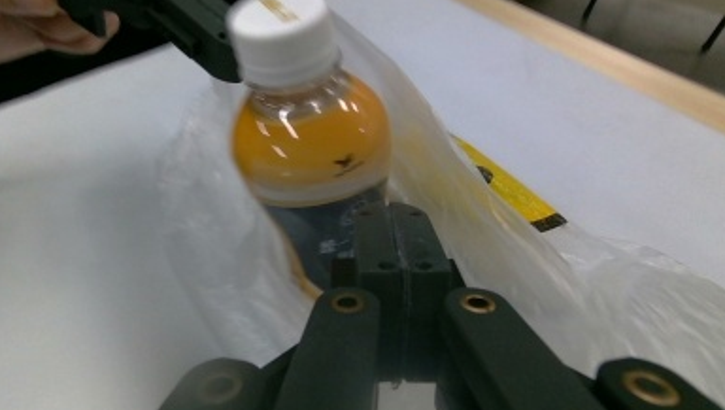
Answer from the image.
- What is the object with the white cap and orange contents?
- It is a bottle holding an orange-coloured drink.
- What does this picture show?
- A black gripper is in front of a capped bottle of orange liquid and a clear plastic bag on a white table, with part of a hand at the upper left.
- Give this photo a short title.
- Gripper Beside a Bottled Drink
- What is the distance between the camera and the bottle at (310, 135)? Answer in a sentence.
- Its depth is about 13.4 cm.
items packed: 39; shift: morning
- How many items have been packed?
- 39 items
